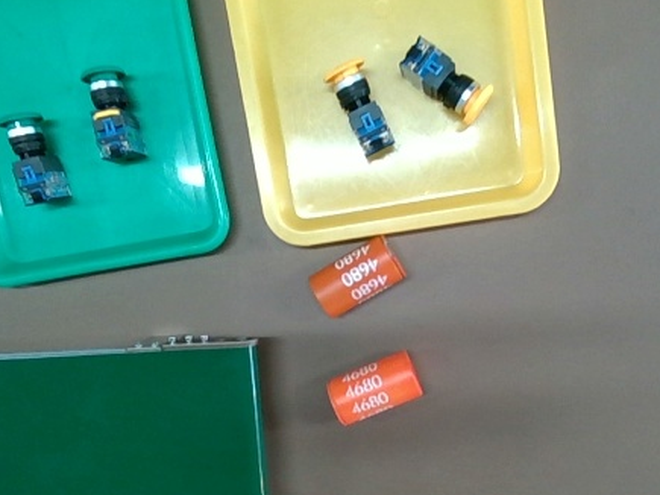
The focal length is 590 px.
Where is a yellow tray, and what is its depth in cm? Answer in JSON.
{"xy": [305, 15], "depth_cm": 52.2}
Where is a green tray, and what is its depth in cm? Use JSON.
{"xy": [9, 34], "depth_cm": 53.9}
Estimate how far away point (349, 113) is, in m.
0.507
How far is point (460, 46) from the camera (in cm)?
52.0
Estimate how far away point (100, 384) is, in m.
0.518
